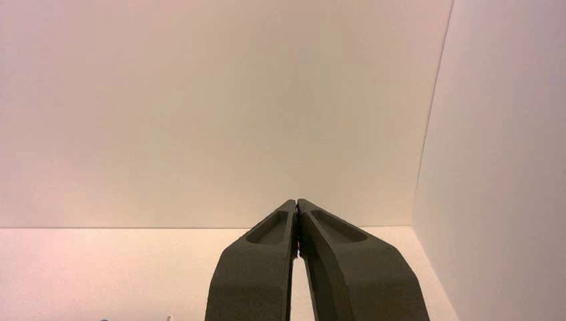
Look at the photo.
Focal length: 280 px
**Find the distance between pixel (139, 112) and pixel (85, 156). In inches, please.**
Approx. 6.8in

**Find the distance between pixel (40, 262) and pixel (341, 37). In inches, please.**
Approx. 30.1in

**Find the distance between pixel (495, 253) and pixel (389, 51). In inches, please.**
Approx. 14.7in

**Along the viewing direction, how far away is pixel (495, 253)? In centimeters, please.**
Approx. 41.6cm

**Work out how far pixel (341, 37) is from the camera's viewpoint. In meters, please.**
Approx. 0.510m

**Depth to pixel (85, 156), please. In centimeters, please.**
Approx. 61.6cm

